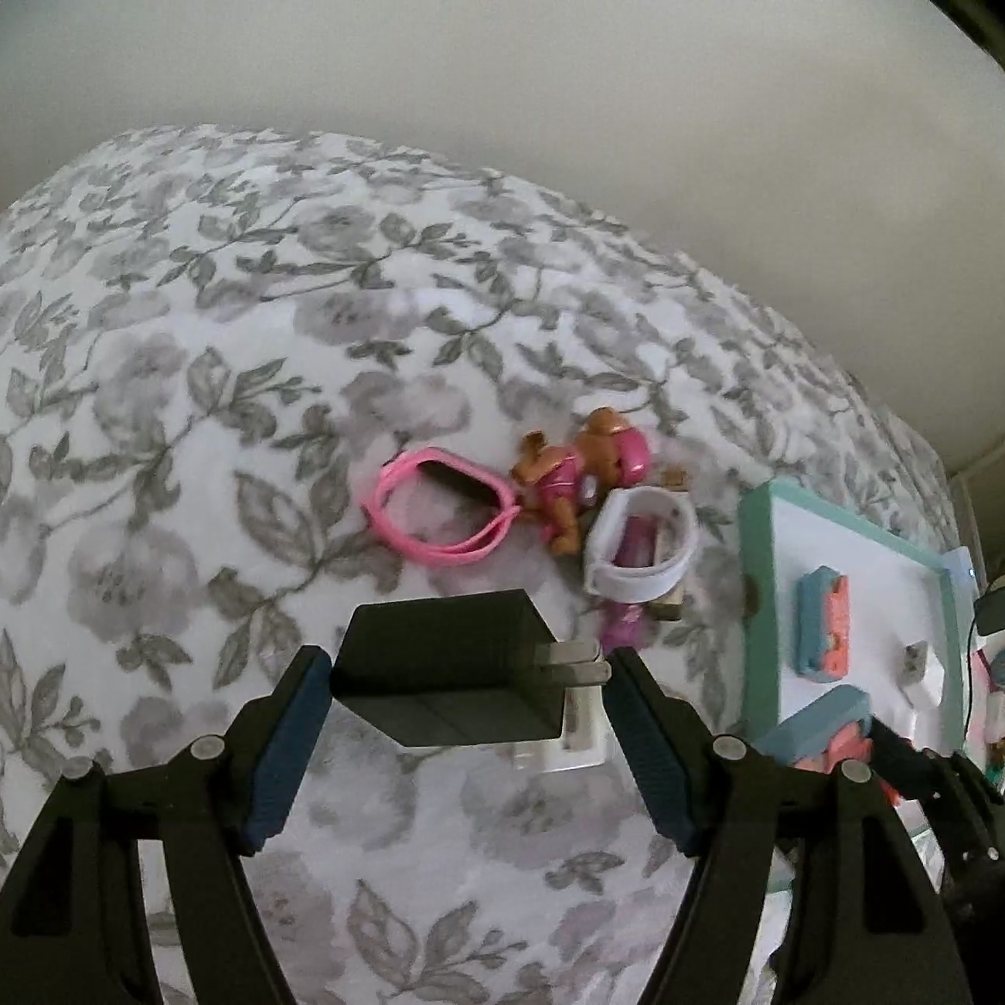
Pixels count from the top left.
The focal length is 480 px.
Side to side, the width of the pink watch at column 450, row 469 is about 6 cm.
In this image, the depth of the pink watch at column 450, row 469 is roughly 22 cm.
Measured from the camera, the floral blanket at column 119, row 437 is 20 cm away.
